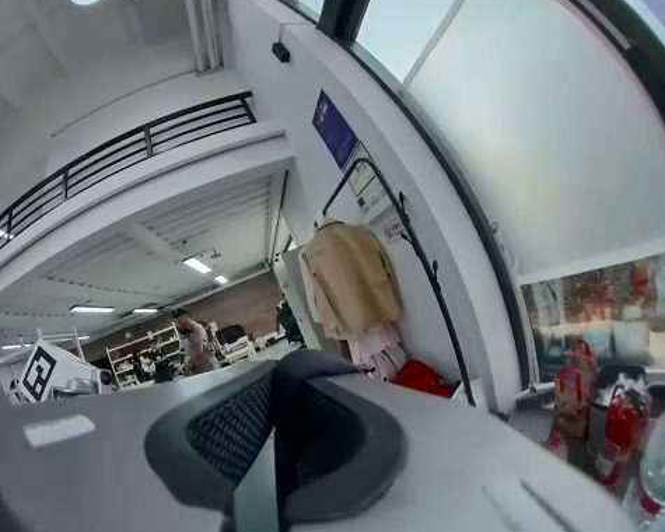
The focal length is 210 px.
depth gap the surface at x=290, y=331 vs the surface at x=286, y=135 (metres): 2.98
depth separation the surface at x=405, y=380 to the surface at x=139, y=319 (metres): 3.53
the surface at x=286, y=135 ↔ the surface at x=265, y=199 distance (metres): 1.43
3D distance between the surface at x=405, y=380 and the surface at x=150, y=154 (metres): 3.28
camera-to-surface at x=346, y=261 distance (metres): 1.40
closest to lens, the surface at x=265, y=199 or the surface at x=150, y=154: surface at x=150, y=154
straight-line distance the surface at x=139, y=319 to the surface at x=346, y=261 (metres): 7.05
